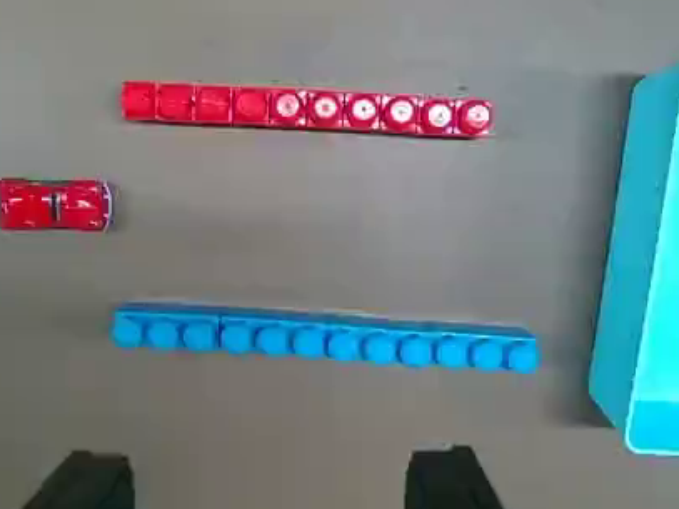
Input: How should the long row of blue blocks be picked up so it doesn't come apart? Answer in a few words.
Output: Grip near the middle, lift gently
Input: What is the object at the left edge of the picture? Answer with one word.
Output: Car
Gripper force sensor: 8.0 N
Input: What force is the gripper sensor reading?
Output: The gripper force sensor reads 8.0 N.
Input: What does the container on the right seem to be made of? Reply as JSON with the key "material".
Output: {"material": "plastic"}
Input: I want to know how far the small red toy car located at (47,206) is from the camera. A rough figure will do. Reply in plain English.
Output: The depth is 22 inches.
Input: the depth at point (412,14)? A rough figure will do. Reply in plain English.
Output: It's roughly 22 inches from the lens.
